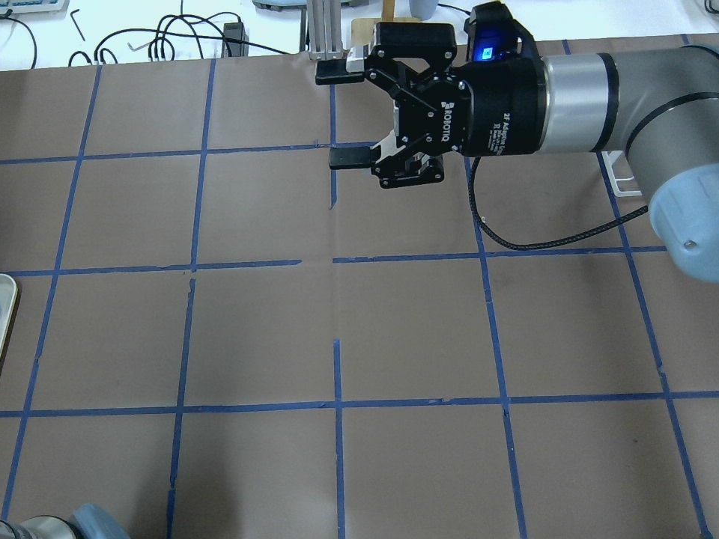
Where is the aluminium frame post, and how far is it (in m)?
(324, 16), 0.973 m
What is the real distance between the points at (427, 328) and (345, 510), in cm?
29.5
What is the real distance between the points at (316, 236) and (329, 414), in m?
0.301
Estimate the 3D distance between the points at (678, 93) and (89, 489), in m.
0.826
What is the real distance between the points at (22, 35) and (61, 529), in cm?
122.2
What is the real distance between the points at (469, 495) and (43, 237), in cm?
82.4
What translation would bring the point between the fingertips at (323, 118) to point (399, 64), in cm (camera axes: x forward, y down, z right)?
-3.8, -3.1, 5.8
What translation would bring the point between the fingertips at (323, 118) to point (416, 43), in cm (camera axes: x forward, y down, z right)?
-7.4, -3.1, 6.5
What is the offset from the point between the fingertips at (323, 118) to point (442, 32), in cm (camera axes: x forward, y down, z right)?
-6.5, -4.3, 8.5
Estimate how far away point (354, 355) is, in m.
0.812
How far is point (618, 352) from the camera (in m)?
0.797
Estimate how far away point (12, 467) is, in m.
0.772
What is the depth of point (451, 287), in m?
0.858
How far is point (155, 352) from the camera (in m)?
0.834
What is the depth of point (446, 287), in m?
0.859
